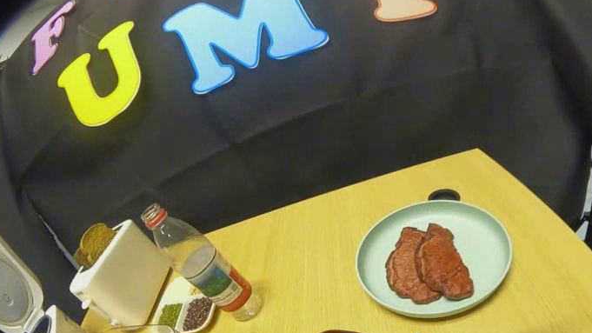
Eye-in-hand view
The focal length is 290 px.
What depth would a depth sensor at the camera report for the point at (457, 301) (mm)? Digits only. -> 217
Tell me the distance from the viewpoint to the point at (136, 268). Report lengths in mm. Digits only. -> 459
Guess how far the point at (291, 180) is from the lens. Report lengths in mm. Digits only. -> 667
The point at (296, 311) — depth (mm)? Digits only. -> 314
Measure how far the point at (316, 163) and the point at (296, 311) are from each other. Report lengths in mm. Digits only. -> 401
